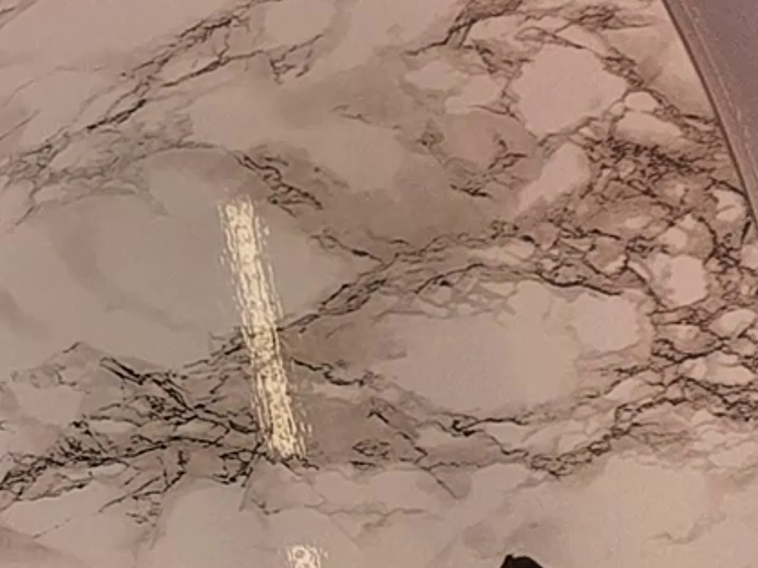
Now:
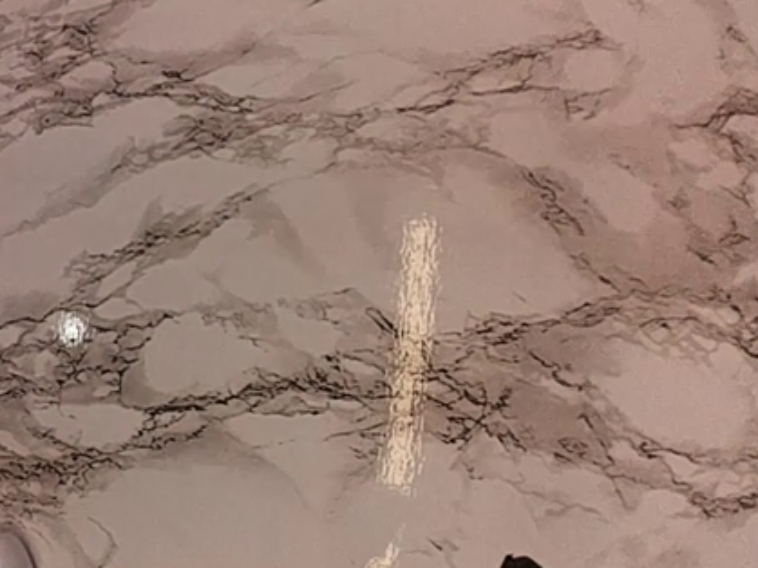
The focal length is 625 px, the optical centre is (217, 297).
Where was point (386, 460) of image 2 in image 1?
[168, 518]
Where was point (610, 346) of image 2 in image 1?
[385, 325]
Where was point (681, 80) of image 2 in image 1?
[405, 0]
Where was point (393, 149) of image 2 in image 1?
[90, 173]
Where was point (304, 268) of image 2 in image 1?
[27, 333]
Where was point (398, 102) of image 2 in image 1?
[87, 119]
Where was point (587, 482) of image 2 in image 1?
[400, 482]
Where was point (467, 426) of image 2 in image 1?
[244, 459]
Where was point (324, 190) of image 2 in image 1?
[29, 241]
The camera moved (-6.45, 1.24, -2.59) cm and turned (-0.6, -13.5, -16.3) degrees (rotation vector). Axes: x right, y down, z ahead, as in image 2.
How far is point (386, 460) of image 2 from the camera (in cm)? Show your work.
Same point in image 1: (168, 518)
Lens distortion: too large to triangulate
Depth ≈ 27.3 cm
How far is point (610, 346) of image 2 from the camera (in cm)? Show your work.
Same point in image 1: (385, 325)
Lens distortion: too large to triangulate
Depth ≈ 24.4 cm
